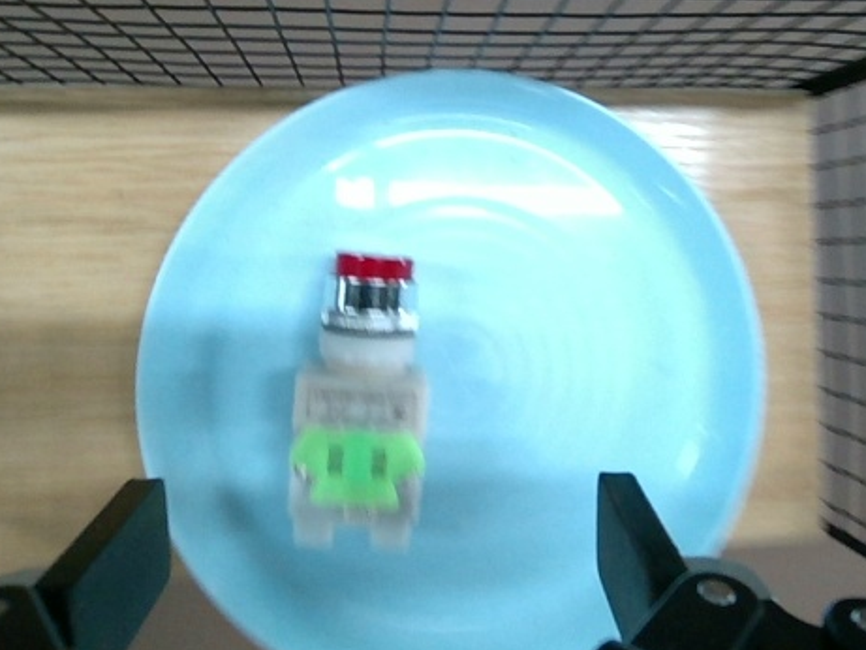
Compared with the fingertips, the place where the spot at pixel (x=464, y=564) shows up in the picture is lower.
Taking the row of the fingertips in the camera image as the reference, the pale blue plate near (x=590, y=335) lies above it.
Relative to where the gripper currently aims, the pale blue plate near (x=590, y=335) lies 63 mm right and 16 mm up.
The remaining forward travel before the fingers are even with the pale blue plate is 81 mm.
